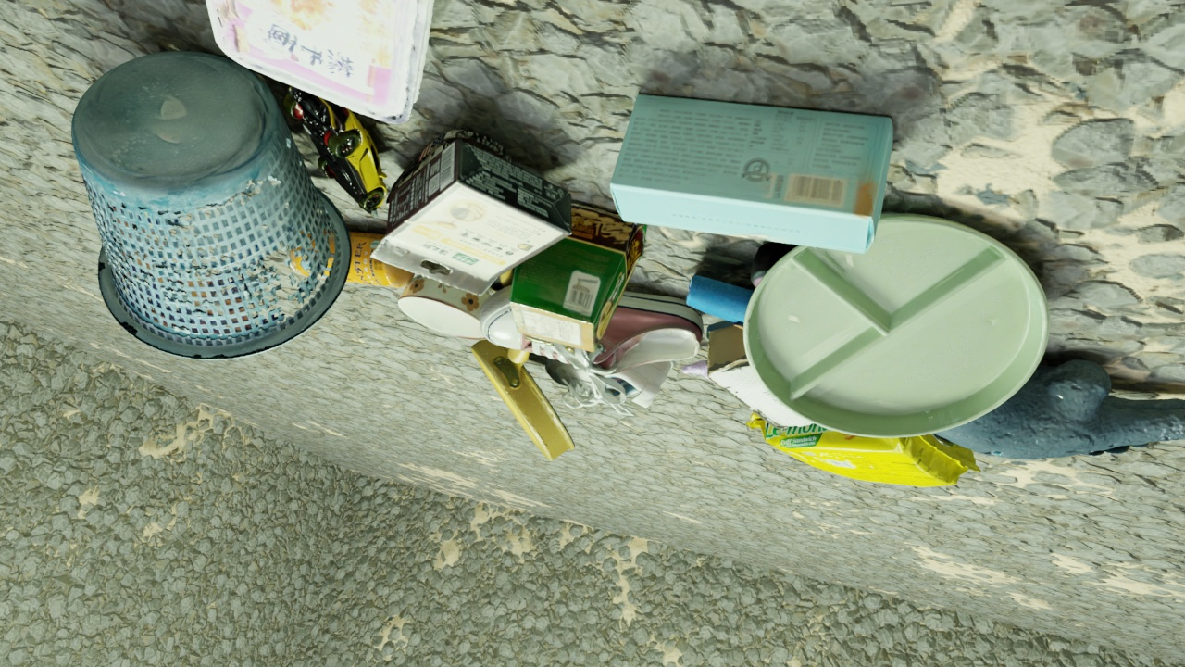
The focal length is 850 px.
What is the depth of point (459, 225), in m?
0.666
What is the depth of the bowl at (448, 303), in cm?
98.9
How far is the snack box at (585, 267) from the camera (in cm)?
78.1
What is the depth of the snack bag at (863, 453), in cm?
106.5
